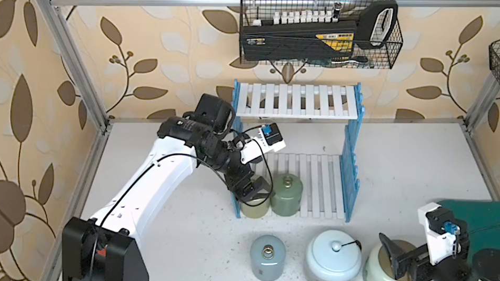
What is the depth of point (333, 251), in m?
0.823
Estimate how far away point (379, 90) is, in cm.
117.7
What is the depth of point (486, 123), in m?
1.207
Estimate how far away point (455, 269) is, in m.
0.592
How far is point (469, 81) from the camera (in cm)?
114.5
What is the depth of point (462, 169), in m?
1.111
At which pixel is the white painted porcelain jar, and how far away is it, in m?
(332, 258), 0.822 m
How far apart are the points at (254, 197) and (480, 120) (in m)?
0.869
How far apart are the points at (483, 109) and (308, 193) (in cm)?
63.4
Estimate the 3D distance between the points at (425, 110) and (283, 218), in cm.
60.7
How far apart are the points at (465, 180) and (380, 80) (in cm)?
37.4
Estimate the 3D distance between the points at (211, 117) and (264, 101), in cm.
53.6
